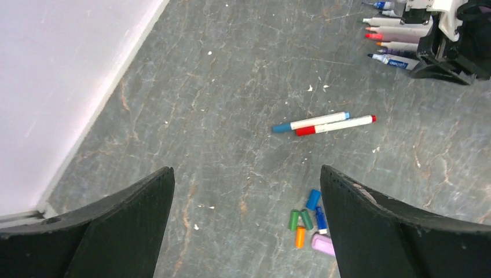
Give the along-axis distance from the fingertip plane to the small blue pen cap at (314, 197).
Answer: ~3.9 in
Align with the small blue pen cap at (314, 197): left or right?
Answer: right
